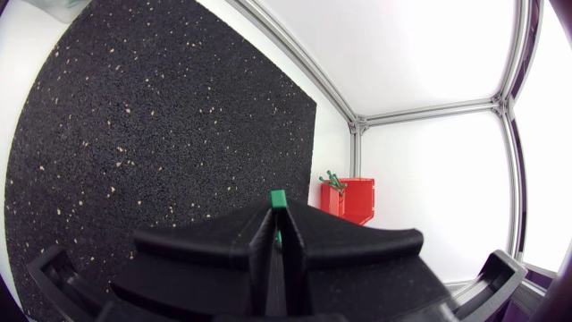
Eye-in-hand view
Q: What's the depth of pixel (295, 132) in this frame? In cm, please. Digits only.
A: 49.6
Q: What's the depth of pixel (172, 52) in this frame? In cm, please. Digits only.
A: 26.0
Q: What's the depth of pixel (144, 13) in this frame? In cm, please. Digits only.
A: 21.4
